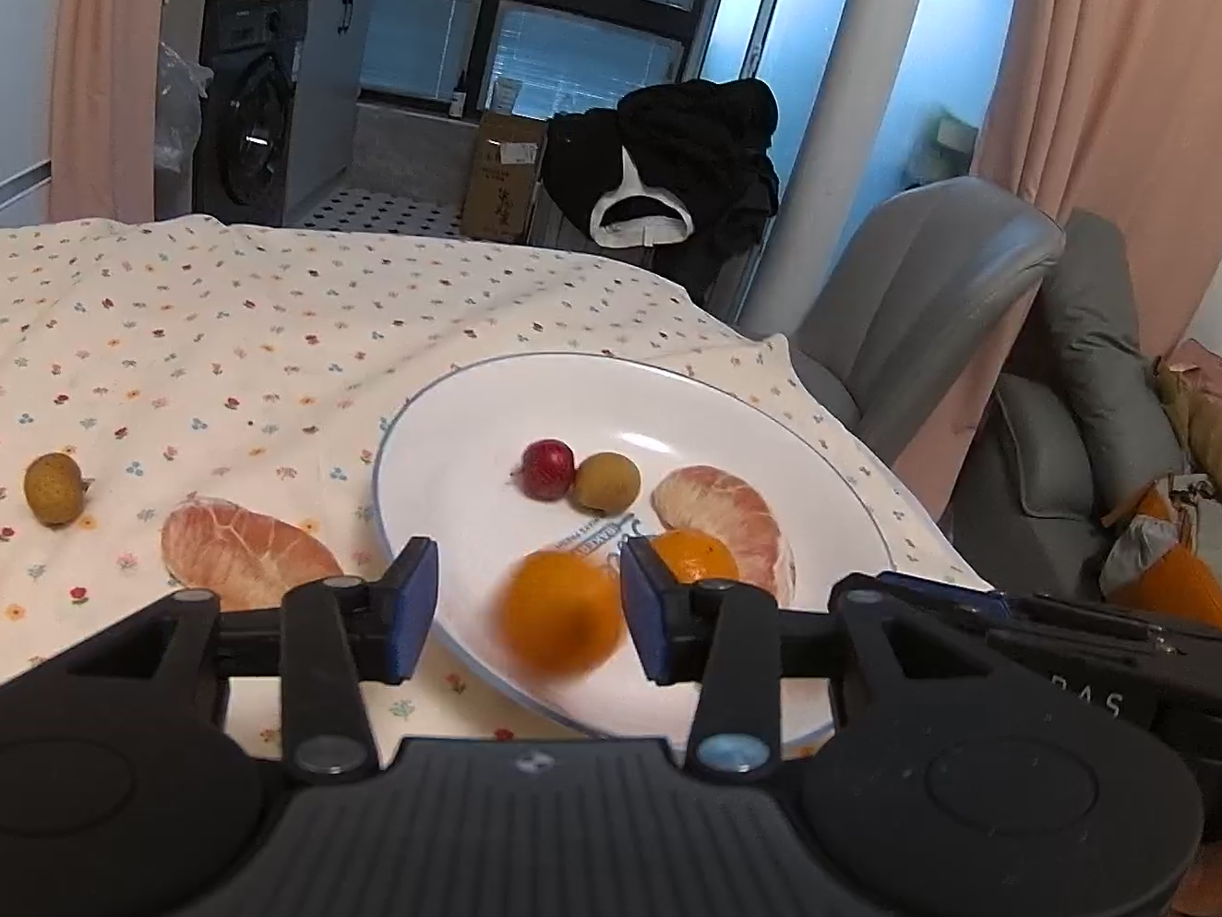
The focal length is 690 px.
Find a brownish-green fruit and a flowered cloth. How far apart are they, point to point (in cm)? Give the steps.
Brownish-green fruit: pixel (608, 483), depth: about 27.9 cm
Flowered cloth: pixel (244, 367), depth: about 32.3 cm
Gap in the image plane: about 18.2 cm
Depth gap = 32.3 - 27.9 = 4.4 cm
Straight-line distance = sqrt(gap in the image plane^2 + depth gap^2) = sqrt(18.2^2 + 4.4^2) = 18.7 cm
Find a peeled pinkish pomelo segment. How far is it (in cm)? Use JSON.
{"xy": [711, 500], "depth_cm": 28.5}
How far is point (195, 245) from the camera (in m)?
0.43
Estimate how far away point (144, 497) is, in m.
0.24
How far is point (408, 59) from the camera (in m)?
2.56
